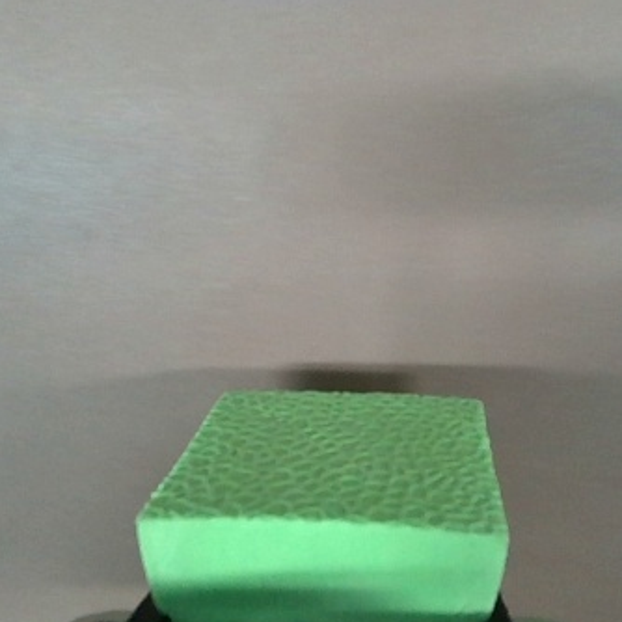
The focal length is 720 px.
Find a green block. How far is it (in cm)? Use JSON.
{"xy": [324, 535], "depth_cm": 12.1}
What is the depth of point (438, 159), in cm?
19.0
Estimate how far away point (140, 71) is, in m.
0.185
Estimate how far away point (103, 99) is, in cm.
18.7
